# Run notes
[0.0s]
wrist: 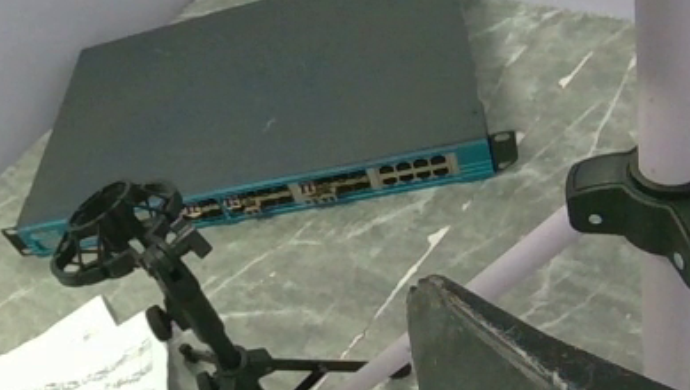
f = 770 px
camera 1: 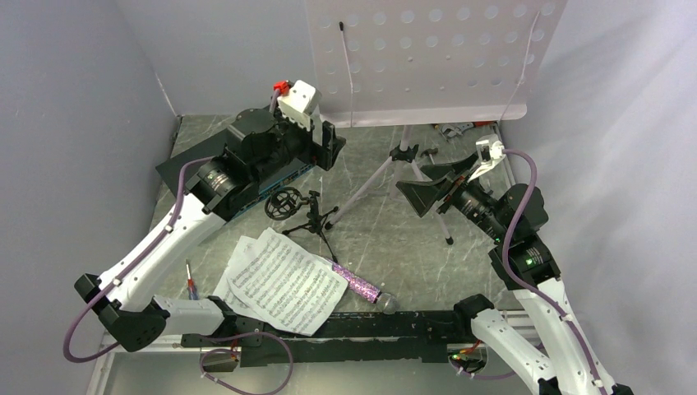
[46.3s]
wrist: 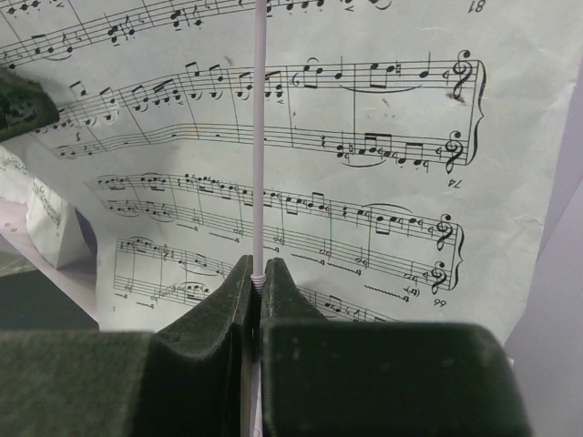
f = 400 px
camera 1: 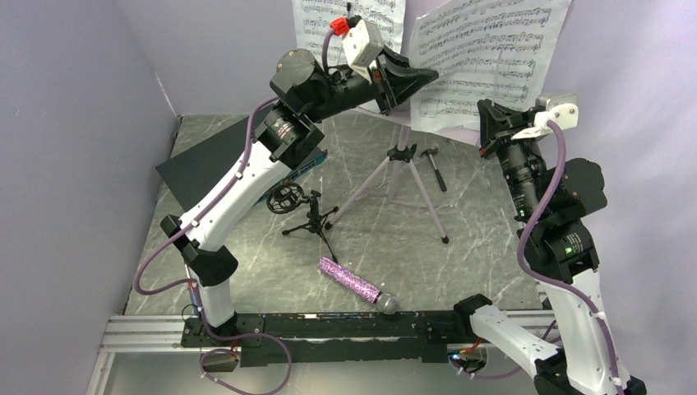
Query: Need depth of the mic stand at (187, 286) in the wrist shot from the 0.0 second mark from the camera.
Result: 0.425 m
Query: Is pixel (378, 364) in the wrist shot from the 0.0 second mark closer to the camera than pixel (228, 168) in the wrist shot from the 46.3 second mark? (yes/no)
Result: no
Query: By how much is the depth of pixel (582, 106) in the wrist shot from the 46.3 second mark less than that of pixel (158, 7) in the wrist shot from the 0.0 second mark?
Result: 0.438 m
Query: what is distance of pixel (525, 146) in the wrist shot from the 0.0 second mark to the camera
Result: 0.670 m
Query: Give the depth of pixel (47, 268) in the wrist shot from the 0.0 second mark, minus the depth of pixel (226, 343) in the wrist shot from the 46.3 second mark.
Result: 0.654 m
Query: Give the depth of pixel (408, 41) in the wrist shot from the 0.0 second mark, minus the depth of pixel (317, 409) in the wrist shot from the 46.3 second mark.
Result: 0.707 m
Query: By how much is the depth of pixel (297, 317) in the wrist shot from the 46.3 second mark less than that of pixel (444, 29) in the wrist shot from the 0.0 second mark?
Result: 0.645 m
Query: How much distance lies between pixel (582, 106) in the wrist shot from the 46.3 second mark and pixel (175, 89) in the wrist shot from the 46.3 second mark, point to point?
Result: 0.604 m
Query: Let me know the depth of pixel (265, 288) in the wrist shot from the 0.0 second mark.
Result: 0.639 m
